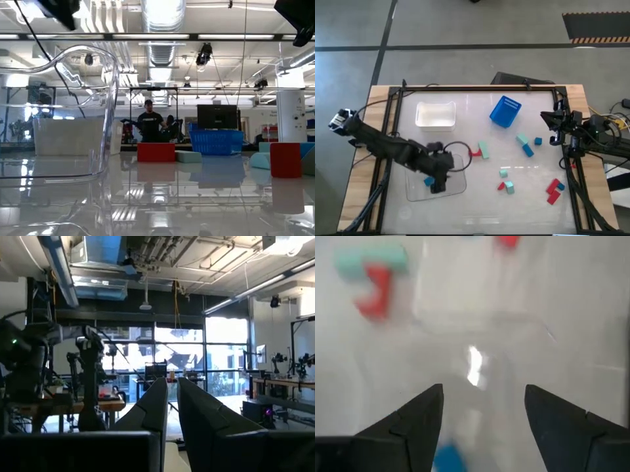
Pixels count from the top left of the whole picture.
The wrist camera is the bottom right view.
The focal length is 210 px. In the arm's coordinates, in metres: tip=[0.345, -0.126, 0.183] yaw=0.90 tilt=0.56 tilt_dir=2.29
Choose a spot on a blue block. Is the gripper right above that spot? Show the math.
Blue block: pixel (448, 458)
Going straight down, the gripper lands at: (459, 396)
Gap right in the image ≈ -0.014 m
Gap up in the image ≈ -0.071 m
Image right, in the arm's axes = (cos(yaw), sin(yaw)) = (cos(0.90), sin(0.90)) = (0.622, 0.783)
Image up, in the arm's axes = (-sin(yaw), cos(yaw)) = (-0.783, 0.622)
Move = gap right × image right + gap up × image up = -0.014 × (0.622, 0.783) + (-0.071) × (-0.783, 0.622) = (0.047, -0.055) m
New position = tip + move = (0.345, -0.126) + (0.047, -0.055) = (0.392, -0.181) m
Distance to move = √(0.047² + (-0.055)²) = 0.072 m
Lined up (within 0.02 m)? 0.072 ≥ 0.02, so no
